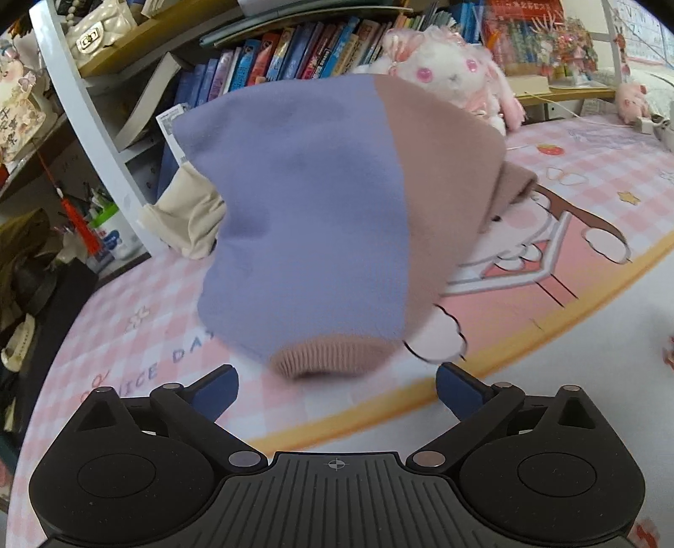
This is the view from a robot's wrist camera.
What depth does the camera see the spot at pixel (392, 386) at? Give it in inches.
6.4 inches
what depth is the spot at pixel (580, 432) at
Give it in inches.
2.2 inches
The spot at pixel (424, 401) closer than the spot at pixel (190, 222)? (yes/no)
Yes
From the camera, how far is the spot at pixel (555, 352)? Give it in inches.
5.5 inches
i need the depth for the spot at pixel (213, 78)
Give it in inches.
14.7 inches
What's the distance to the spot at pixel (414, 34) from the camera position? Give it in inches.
10.2 inches
